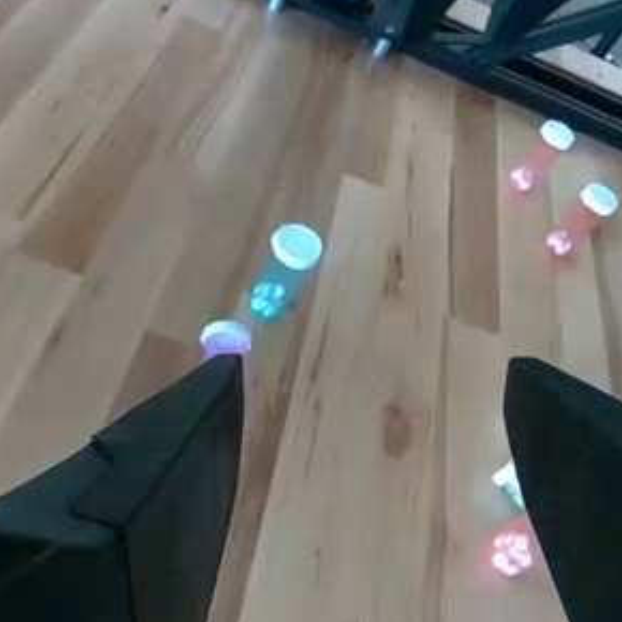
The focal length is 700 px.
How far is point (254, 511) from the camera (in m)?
0.339
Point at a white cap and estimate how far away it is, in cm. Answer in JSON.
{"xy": [299, 245], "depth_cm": 37.9}
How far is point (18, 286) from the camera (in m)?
0.370
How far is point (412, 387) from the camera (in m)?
0.423
